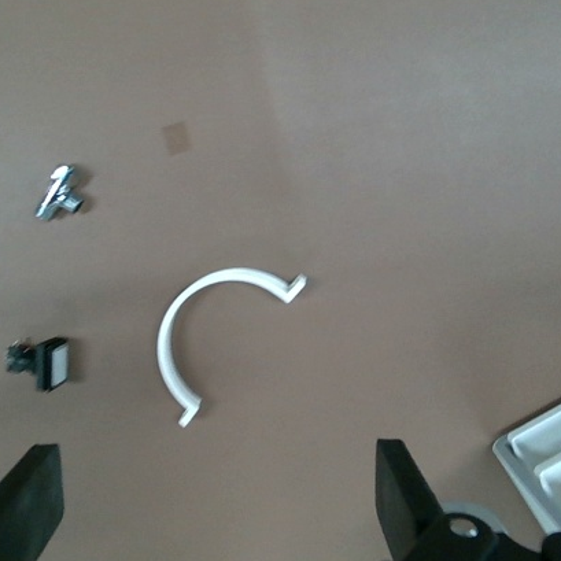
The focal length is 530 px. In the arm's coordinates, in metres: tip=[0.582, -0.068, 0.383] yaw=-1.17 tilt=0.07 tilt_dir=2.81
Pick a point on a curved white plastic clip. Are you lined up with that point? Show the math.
Curved white plastic clip: at (270, 283)
Where the gripper would land: (262, 259)
Gap right in the picture ≈ 0.008 m
Gap up in the picture ≈ -0.022 m
Picture right, in the arm's axes = (cos(yaw), sin(yaw)) = (cos(-1.17), sin(-1.17)) = (0.390, -0.921)
Picture up, in the arm's axes = (-sin(yaw), cos(yaw)) = (0.921, 0.390)
Move = gap right · picture right + gap up · picture up = 0.008 · (0.390, -0.921) + (-0.022) · (0.921, 0.390) = (-0.017, -0.016) m
Goal = tip + move = (0.582, -0.068) + (-0.017, -0.016) = (0.565, -0.084) m
Distance to move = √((-0.017)² + (-0.016)²) = 0.023 m
Lined up (within 0.02 m)? 0.023 ≥ 0.02, so no
